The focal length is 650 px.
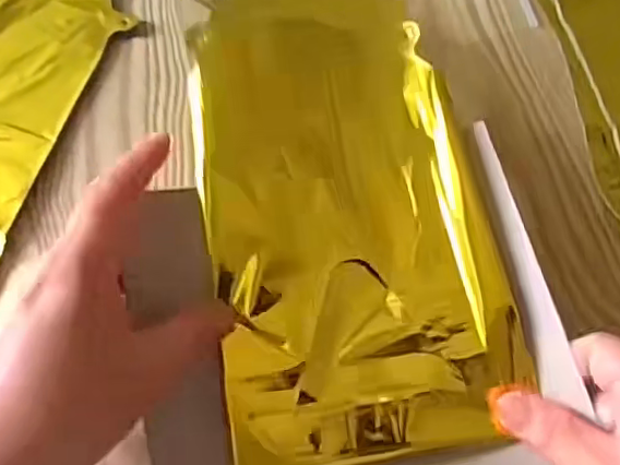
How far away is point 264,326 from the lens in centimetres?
29.7

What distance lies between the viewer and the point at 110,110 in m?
0.400

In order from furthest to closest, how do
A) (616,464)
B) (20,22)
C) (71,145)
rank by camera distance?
(20,22), (71,145), (616,464)

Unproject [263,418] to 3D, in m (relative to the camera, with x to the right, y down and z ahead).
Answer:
(-0.020, 0.081, 0.289)

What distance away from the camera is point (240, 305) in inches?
11.80

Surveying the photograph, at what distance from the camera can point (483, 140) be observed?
32.3 cm

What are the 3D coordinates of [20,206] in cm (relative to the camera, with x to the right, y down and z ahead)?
(-15.6, -1.4, 35.9)

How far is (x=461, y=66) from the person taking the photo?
1.392 ft

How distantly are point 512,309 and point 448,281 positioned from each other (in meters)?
0.031

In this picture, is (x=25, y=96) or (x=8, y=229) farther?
(x=25, y=96)

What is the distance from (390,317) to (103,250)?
129 millimetres

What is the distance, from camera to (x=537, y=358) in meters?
0.287

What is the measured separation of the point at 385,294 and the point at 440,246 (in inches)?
1.36

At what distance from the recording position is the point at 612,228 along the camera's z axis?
1.196 feet

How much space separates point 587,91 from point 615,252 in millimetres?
118

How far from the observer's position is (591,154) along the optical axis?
387 millimetres

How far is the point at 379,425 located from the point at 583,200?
0.187 metres

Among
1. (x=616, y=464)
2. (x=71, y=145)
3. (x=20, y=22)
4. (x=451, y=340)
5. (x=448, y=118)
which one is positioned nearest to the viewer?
(x=616, y=464)

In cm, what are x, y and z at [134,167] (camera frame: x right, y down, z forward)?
(-7.2, -2.7, 27.3)

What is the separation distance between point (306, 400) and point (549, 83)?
26.6 centimetres

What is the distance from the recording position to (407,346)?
0.969ft

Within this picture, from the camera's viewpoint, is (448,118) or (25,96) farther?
(25,96)

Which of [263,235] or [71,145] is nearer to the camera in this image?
[263,235]
